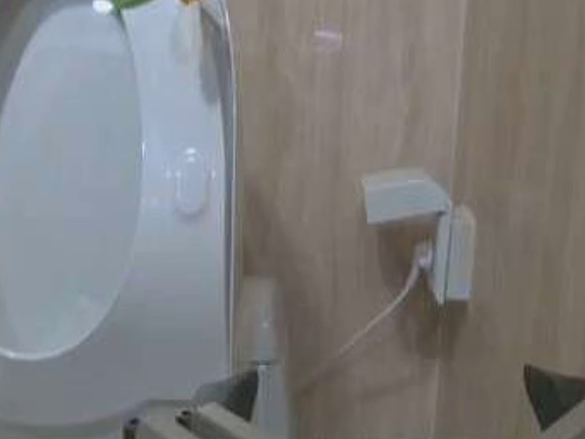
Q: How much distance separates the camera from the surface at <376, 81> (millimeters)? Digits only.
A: 964
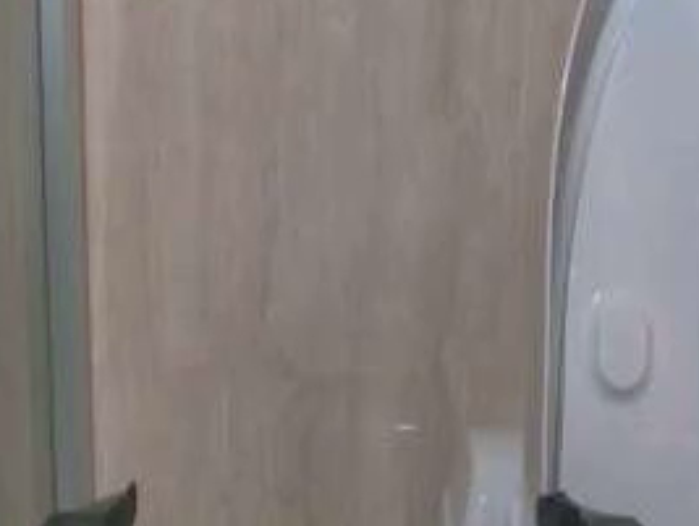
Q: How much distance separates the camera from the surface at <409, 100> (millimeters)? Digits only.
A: 838
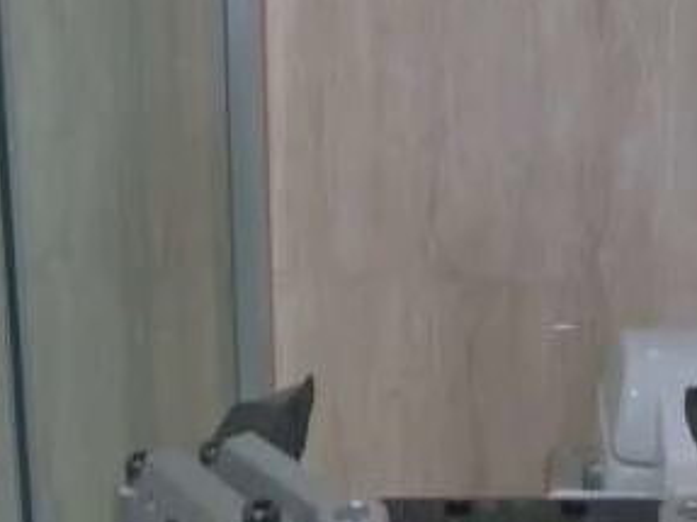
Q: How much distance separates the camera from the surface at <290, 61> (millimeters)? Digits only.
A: 867
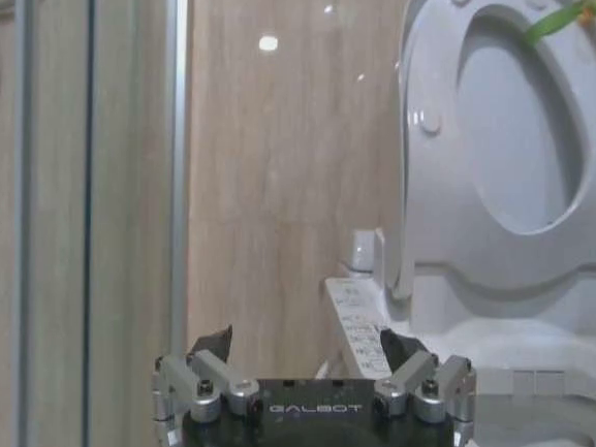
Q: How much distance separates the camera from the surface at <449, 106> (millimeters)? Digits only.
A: 521
